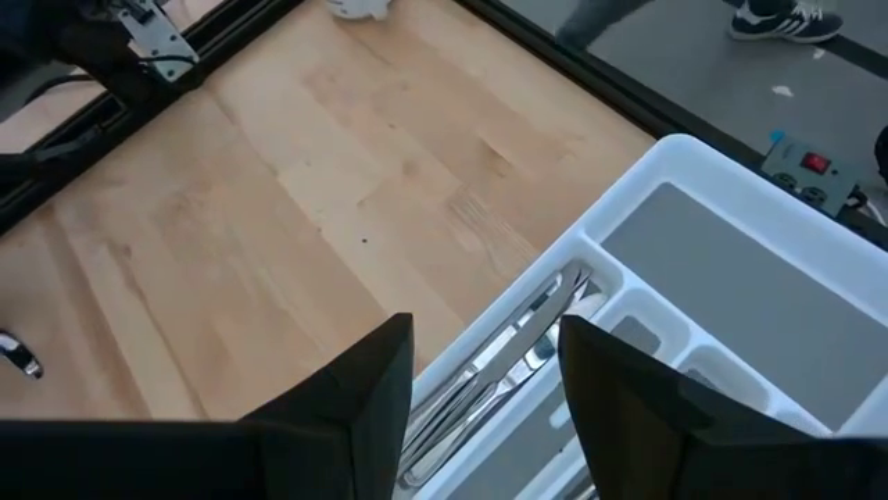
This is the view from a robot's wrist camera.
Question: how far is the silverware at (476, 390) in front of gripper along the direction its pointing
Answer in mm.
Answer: 206 mm ahead.

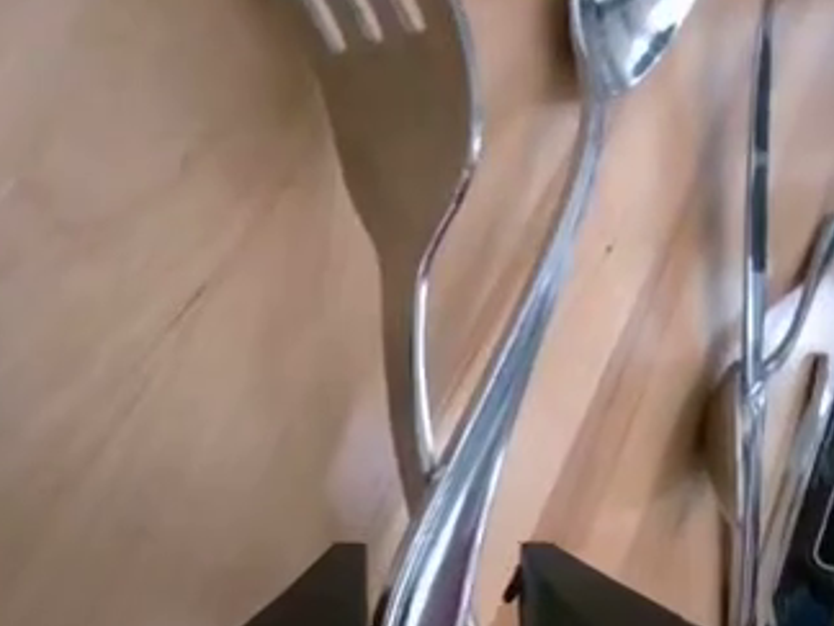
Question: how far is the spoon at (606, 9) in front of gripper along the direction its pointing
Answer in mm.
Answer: 73 mm ahead.

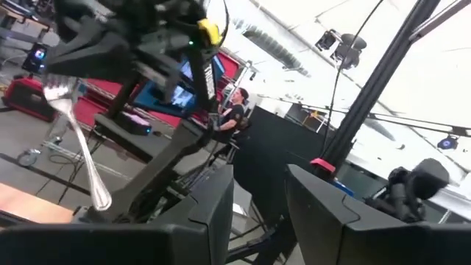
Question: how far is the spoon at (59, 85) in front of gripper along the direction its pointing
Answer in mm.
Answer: 157 mm ahead.

